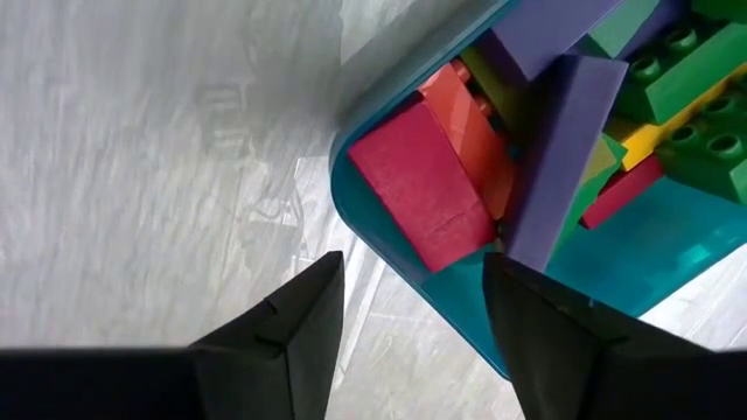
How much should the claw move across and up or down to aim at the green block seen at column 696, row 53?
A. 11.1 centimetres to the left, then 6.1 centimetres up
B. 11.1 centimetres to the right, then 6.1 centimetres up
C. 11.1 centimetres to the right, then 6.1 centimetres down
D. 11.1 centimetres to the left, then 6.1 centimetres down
B
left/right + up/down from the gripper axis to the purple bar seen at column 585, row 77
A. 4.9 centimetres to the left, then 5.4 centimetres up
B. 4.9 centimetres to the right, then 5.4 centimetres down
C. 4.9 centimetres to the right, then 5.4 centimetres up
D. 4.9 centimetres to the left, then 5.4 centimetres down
C
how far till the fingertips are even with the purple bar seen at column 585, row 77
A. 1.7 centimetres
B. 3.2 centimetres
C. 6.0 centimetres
A
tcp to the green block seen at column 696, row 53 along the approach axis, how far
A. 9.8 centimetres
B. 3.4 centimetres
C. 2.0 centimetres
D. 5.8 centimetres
D
